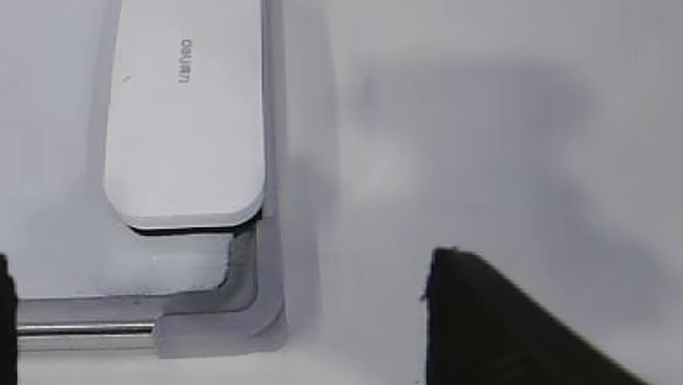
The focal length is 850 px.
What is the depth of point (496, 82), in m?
0.371
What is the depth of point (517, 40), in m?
0.382
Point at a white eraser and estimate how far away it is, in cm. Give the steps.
Location: (182, 150)
Endpoints: (111, 97), (262, 97)
Apparent size = 262 - 111 = 151 px
True size ≈ 5.9 cm
Depth = focal length × true size / apparent size = 850 × 5.9 / 151 = 33.2 cm
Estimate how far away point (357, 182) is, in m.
0.345
